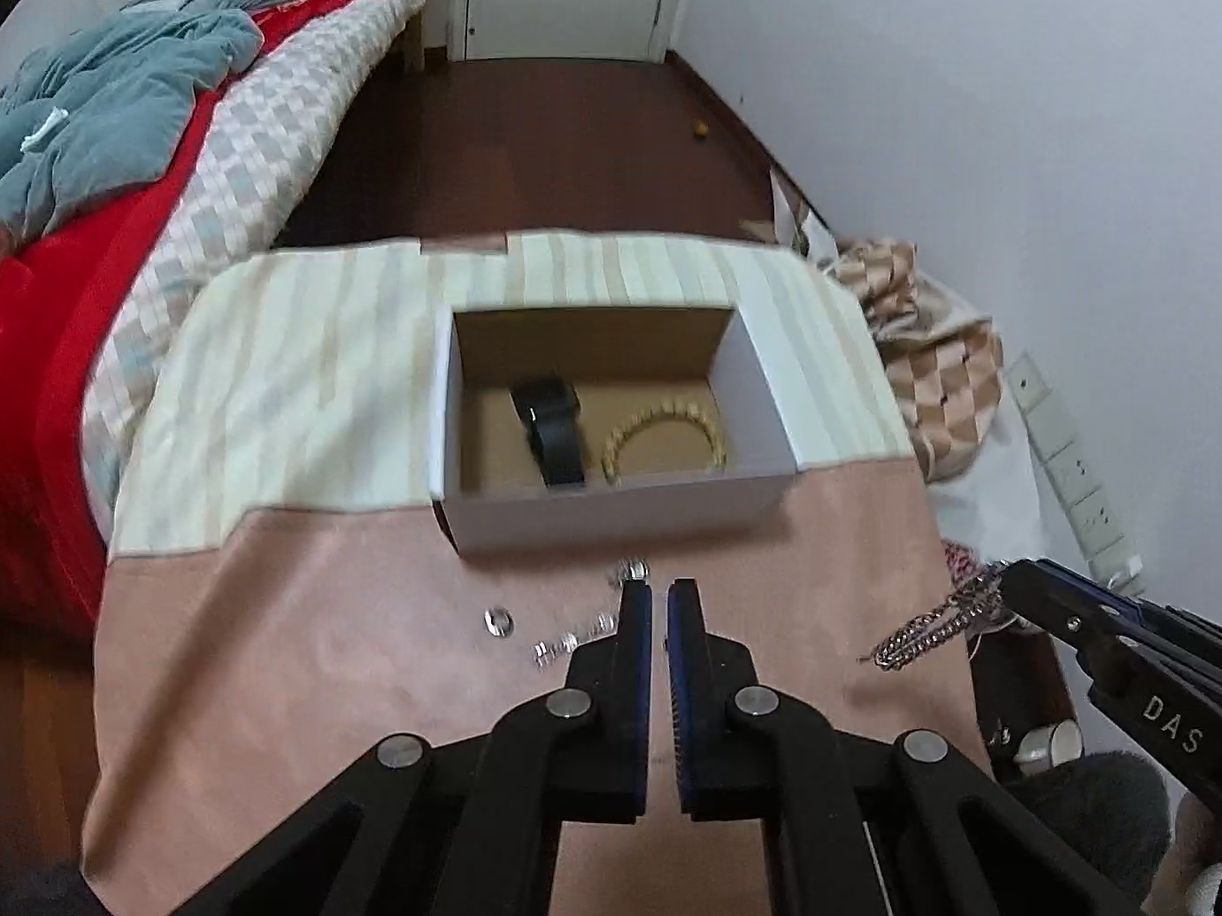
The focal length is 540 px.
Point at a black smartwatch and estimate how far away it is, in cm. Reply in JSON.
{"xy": [544, 404], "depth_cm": 28.5}
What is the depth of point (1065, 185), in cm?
59.1
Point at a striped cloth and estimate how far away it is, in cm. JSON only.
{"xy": [298, 373], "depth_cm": 31.3}
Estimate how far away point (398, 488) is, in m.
0.293
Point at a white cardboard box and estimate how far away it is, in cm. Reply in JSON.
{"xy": [672, 504], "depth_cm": 27.1}
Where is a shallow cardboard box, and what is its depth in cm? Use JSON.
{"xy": [628, 360], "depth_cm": 34.9}
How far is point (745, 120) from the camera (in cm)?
151.2
